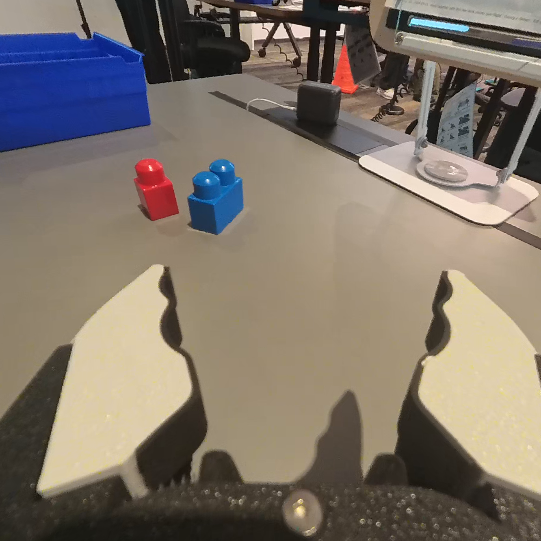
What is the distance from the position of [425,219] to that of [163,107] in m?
0.551

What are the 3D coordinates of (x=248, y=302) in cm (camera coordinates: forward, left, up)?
(28.7, 1.7, -2.9)

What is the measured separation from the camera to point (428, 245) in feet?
1.134

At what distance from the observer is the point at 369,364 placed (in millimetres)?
237

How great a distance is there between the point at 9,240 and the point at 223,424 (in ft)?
0.978

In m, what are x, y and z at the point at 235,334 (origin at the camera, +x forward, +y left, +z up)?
(0.263, 0.025, -0.052)

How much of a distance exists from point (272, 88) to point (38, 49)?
17.40 inches

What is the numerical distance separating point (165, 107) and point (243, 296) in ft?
1.758

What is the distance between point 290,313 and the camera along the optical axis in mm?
278

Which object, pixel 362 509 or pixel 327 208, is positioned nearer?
pixel 362 509

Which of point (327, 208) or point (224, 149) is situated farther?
point (224, 149)

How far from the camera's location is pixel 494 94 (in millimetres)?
1502

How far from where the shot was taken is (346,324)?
0.876ft

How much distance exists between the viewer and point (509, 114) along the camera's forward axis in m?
0.970

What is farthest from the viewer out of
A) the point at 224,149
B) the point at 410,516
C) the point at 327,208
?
the point at 224,149

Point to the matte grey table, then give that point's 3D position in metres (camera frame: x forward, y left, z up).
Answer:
(336, 275), at (0.312, -0.067, -0.007)

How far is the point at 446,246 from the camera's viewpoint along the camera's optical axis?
345mm

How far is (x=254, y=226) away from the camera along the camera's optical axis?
375 mm
